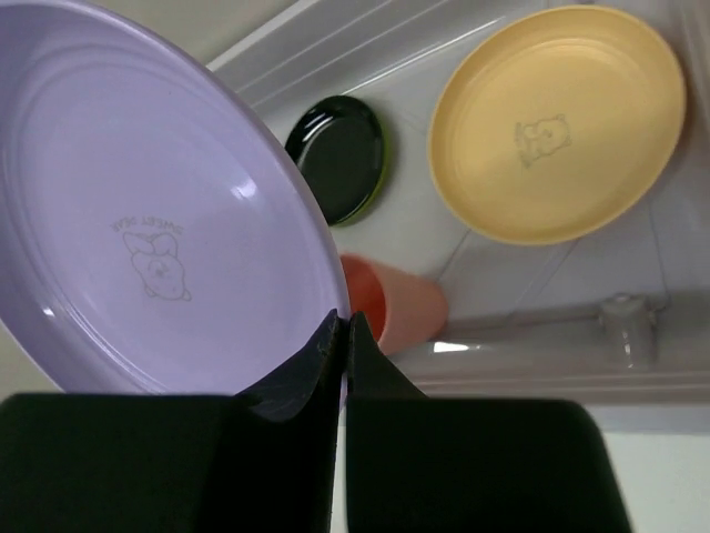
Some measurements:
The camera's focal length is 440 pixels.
Distance of point (x=545, y=169) from the lens? Answer: 37.1 centimetres
Estimate the camera's range to point (x=163, y=60). Answer: 13.3 centimetres
Need depth of point (x=687, y=46) from the camera. Answer: 30.6 centimetres
Is point (x=100, y=142) nearer to the point the photo was taken from than point (x=243, y=116)? Answer: no
I'd like the distance from the camera to point (x=89, y=232). Answer: 19.3 centimetres
Estimate the distance between the camera and point (x=199, y=347). Answer: 19.5 centimetres
